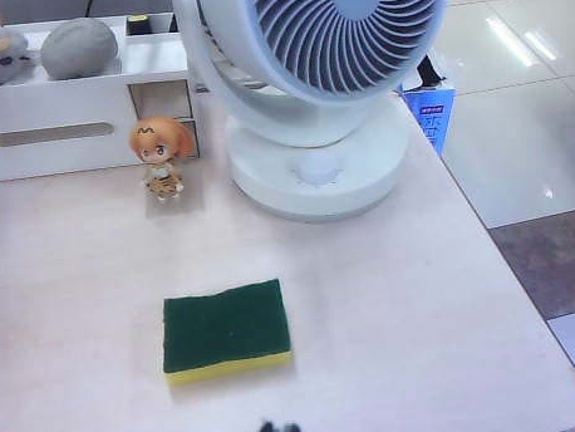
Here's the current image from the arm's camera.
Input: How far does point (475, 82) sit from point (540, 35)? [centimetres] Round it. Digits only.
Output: 46
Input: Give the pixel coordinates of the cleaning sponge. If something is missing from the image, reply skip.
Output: (226, 330)
